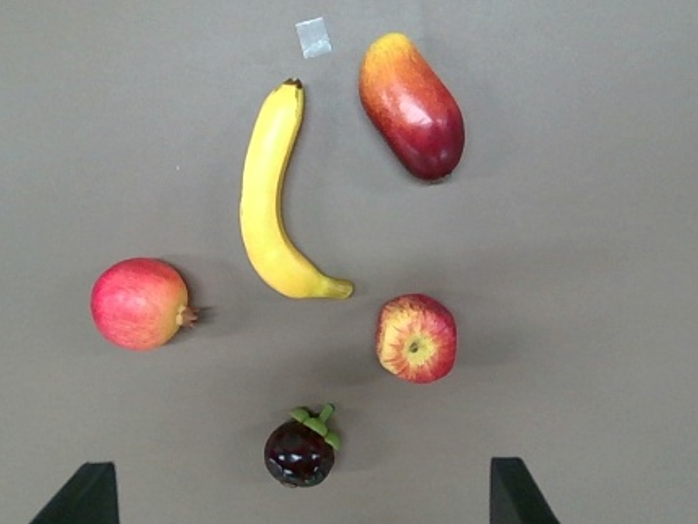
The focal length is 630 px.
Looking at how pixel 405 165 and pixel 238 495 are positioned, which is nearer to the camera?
pixel 405 165

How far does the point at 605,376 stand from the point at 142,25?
509 mm

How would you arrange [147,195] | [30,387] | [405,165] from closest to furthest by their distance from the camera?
[405,165], [147,195], [30,387]

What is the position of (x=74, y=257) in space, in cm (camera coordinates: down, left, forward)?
(-0.5, 24.7, 56.6)

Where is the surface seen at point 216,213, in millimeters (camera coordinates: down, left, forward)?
(-44, 117, 555)

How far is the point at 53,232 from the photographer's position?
1.846 ft

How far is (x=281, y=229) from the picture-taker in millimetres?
535

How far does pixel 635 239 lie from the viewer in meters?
0.548

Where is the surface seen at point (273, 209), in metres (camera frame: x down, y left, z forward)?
(-0.043, 0.063, 0.520)

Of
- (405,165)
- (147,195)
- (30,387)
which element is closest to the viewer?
(405,165)

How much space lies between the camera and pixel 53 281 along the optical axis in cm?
57.1

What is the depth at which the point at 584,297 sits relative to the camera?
0.559 metres

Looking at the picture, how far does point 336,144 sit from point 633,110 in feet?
0.830

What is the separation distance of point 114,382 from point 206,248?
0.155 meters

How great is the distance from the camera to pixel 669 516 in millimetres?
597

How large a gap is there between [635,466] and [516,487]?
528 millimetres

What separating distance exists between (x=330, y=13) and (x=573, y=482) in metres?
0.474

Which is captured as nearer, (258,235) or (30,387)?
(258,235)

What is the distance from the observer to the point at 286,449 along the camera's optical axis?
1.798 feet

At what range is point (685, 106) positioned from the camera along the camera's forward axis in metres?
0.526

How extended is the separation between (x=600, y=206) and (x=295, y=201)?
264mm

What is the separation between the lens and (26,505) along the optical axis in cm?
61.6

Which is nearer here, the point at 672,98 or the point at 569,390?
the point at 672,98
